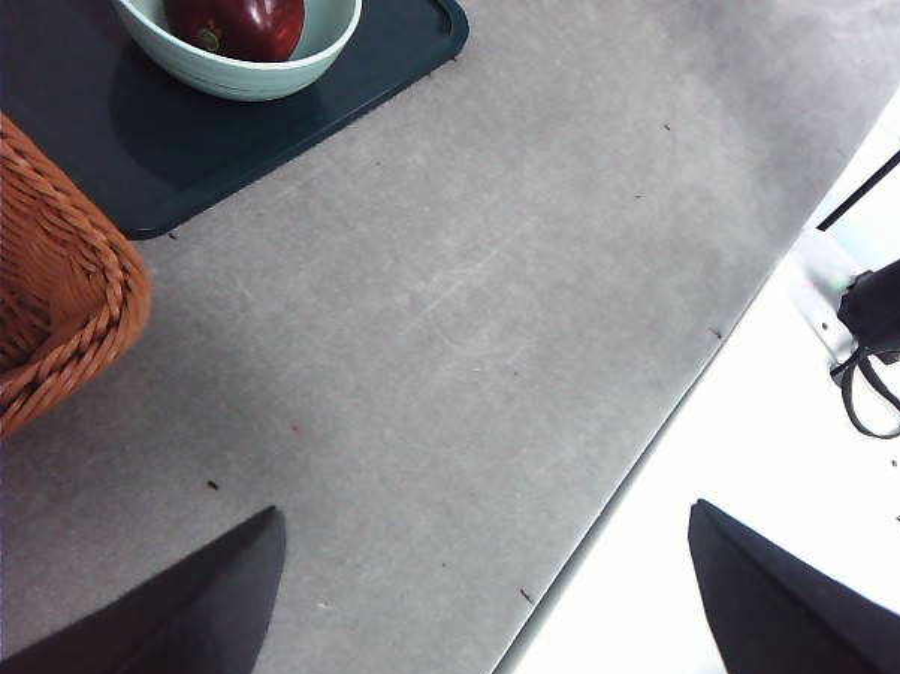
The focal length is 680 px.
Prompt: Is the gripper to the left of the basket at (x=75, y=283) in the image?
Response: nope

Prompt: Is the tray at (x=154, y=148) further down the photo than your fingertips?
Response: Nope.

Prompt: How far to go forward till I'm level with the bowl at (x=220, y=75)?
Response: 23.1 centimeters along the approach axis.

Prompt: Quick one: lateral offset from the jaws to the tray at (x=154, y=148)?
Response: Best guess: 16.7 centimeters left.

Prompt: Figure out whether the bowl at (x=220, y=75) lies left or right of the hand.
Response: Left for the bowl at (x=220, y=75).

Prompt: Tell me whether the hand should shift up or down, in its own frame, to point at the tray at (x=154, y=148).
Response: To aim directly at the tray at (x=154, y=148), the end effector must shift, in its own frame, up.

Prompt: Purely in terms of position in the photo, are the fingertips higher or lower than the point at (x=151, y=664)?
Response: The fingertips are higher in the photo.

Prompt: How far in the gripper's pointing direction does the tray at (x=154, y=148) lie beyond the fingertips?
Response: 24.8 centimeters more.

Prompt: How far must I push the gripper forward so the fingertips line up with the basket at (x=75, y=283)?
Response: 15.3 centimeters in the pointing direction.

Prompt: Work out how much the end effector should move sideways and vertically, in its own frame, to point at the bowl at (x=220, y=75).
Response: It's 12.3 centimeters left and 8.3 centimeters up in the gripper's frame.

